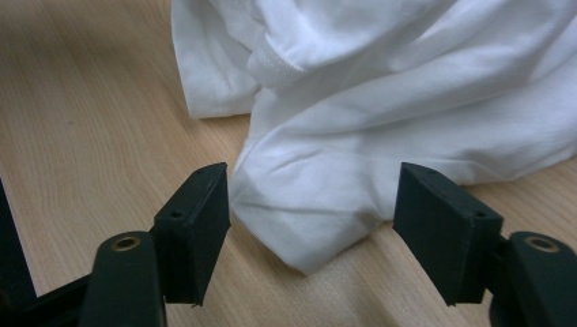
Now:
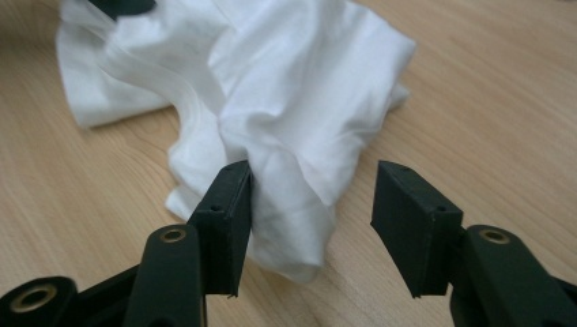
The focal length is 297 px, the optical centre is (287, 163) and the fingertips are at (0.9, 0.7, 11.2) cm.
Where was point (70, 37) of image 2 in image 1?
[188, 13]
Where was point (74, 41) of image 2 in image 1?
[192, 19]
